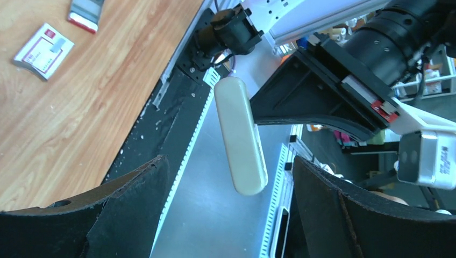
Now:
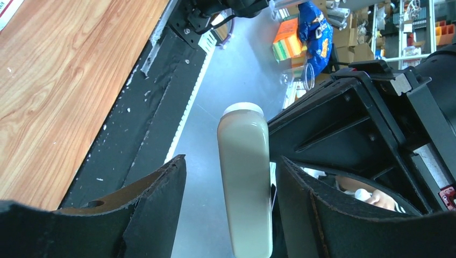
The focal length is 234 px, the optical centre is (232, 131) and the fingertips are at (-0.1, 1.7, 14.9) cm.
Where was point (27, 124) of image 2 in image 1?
[61, 149]
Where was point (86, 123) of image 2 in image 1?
[107, 148]
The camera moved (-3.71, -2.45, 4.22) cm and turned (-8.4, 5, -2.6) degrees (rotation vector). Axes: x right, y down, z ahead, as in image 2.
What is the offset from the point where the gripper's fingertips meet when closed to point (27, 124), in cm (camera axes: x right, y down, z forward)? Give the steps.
In image 1: (61, 149)
Lens distortion: small
Corrected for the turn = (61, 149) rotated by (8.4, -5, 2.6) degrees = (27, 106)
Disparity in y = 106 - 124 = -18 px
Pixels from centre = 106 - 131 = -25 px
Depth = (focal length * move down - pixels from centre * move ahead) / disparity = (234 * (-2.45) - (-25) * 4.22) / (-18) = (-573.3 - (-105.5)) / (-18) = -467.8 / (-18) = 26.0 cm
Right of the camera: about -23.1 cm
Down from the camera: about -0.7 cm
Offset = (right, down, depth) - fingertips = (-23.1, -0.7, 26.0) - (-0.1, 1.7, 14.9) = (-23.0, -2.4, 11.1) cm
Between the fingers? no
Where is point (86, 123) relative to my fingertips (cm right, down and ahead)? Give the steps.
In image 1: (107, 148)
Lens distortion: small
Corrected for the turn = (107, 148) rotated by (8.4, -5, 2.6) degrees = (79, 107)
Disparity in y = 107 - 123 = -16 px
Pixels from centre = 107 - 131 = -24 px
Depth = (focal length * move down - pixels from centre * move ahead) / disparity = (234 * (-2.45) - (-24) * 4.22) / (-16) = (-573.3 - (-101.28)) / (-16) = -472.02 / (-16) = 29.5 cm
Right of the camera: about -18.6 cm
Down from the camera: about -1.0 cm
Offset = (right, down, depth) - fingertips = (-18.6, -1.0, 29.5) - (-0.1, 1.7, 14.9) = (-18.5, -2.7, 14.6) cm
Between the fingers? no
